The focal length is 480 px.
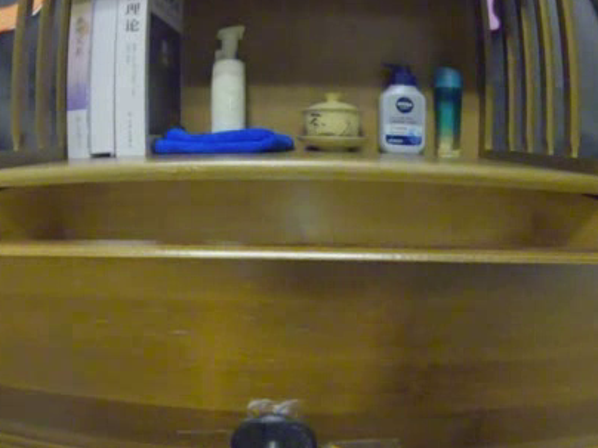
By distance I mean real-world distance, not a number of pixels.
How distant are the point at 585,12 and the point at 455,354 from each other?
1.105m

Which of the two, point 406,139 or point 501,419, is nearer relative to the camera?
point 501,419

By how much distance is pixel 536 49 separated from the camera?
1.499 ft

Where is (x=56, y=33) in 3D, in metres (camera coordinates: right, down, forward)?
(-0.267, -0.258, 0.448)

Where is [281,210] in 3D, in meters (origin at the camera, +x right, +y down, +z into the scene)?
(-0.013, -0.012, 0.373)

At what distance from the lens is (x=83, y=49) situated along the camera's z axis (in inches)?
18.32

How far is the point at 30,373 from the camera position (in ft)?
0.449

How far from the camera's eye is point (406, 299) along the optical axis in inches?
5.35

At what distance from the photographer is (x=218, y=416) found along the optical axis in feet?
0.454

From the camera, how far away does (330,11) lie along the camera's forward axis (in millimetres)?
610

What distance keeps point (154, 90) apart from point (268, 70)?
0.181 m

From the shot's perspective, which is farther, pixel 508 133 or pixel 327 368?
pixel 508 133

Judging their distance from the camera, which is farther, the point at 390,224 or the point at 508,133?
the point at 508,133

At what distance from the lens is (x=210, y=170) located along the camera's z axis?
309mm

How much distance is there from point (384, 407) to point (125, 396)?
8.5 centimetres

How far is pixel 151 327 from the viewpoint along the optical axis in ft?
0.442

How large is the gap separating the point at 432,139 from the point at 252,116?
9.85 inches

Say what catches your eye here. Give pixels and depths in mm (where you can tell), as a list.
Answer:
- knob [273, 445]
- drawer [292, 354]: 136 mm
